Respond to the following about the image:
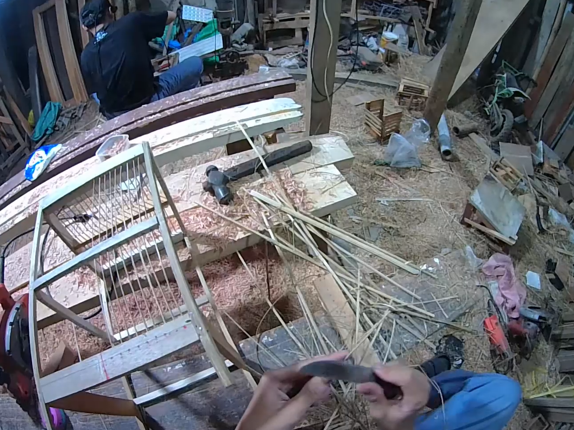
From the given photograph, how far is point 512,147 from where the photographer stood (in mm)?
1615

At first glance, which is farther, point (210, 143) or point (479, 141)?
point (479, 141)

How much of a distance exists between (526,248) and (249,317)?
157.2cm

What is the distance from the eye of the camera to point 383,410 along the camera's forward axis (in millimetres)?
239

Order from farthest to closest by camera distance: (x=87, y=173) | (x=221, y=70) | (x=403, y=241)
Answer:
(x=221, y=70) → (x=403, y=241) → (x=87, y=173)

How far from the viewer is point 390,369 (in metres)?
0.245

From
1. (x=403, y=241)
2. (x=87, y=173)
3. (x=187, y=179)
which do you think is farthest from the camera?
(x=403, y=241)

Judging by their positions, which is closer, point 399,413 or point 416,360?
point 399,413

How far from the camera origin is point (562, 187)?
1.492 meters

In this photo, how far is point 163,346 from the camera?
0.193 meters

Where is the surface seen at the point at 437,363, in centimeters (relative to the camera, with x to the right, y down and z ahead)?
(53.4, 52.9, 76.3)

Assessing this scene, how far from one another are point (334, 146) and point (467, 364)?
37.97 inches

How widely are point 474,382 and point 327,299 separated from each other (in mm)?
442

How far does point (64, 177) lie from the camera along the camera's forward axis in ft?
2.167

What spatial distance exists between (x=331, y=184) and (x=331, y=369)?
0.452m

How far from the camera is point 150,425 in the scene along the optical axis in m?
0.292

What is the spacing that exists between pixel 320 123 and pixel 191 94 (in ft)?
2.197

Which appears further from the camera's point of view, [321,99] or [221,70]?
[221,70]

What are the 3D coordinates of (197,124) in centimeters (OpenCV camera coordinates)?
(-27.1, -27.4, 76.5)

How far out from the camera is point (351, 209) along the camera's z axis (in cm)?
125.2

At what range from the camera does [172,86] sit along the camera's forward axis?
1.442m

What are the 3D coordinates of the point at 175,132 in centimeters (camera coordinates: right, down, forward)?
(-33.3, -24.8, 74.0)

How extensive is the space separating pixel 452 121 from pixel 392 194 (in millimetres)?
1300
